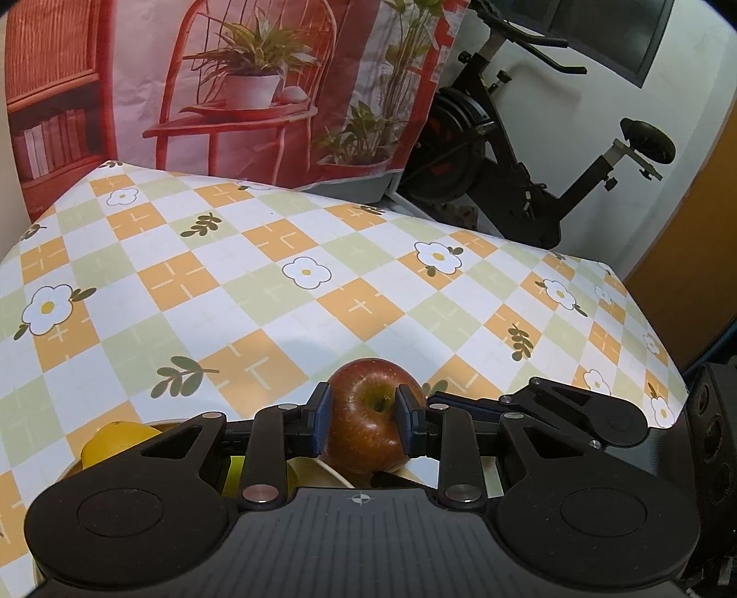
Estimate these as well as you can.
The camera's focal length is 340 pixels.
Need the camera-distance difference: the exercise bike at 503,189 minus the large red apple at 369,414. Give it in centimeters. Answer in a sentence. The depth offset of the exercise bike at 503,189 relative to the large red apple at 369,414 is 98.4 cm.
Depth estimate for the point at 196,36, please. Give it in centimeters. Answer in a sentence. From where the picture was taken, the point at 196,36 is about 43.8 cm away.
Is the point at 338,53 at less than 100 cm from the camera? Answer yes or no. yes
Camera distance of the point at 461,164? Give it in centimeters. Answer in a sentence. From the look of it, the point at 461,164 is 120.0 cm from the camera.
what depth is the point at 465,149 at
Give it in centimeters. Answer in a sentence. The point at 465,149 appears at a camera distance of 115.4 cm.
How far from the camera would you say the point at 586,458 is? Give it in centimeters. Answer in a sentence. Looking through the camera, the point at 586,458 is about 6.3 cm away.
